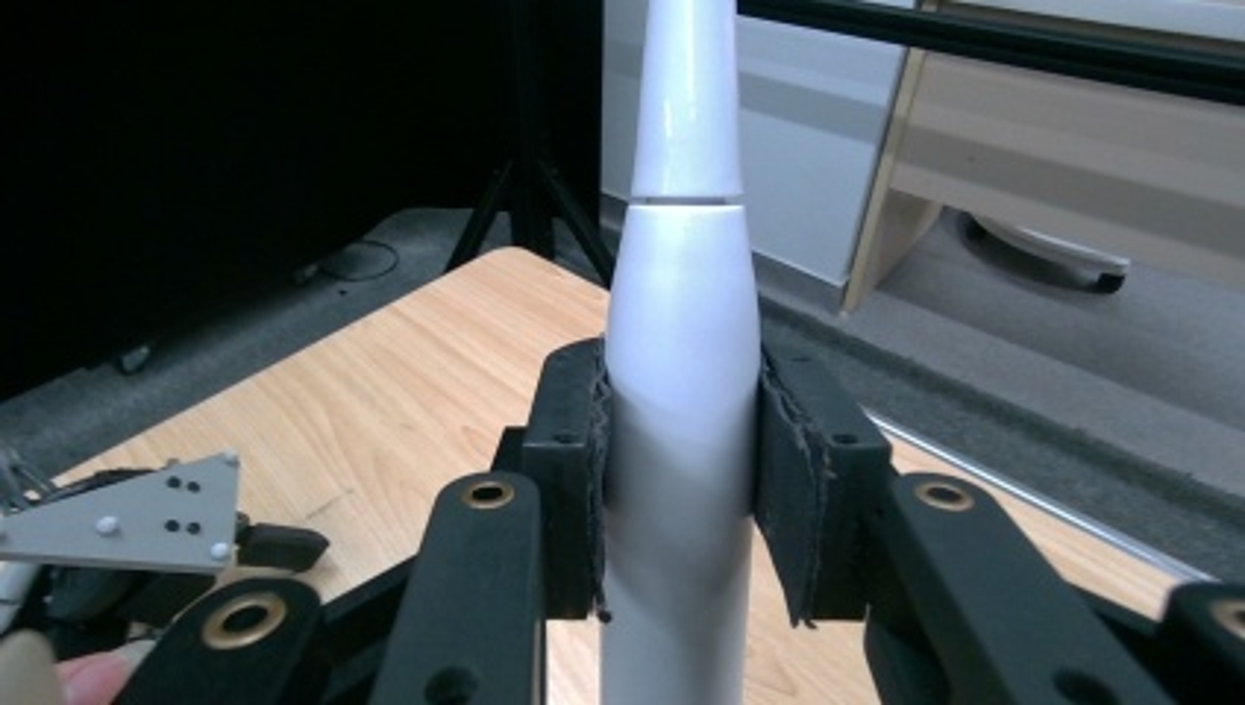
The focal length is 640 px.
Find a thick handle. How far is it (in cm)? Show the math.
Location: (682, 486)
Edge pixels: (606, 351), (758, 354)
Size in the image = sqrt((758 - 606)^2 + (354 - 351)^2) = 152 px
True size: about 2.2 cm
Depth = focal length * true size / size in the image = 640 * 2.2 / 152 = 9.3 cm
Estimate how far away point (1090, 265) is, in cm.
153.0
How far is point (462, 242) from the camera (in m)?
1.516
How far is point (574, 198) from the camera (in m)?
1.486
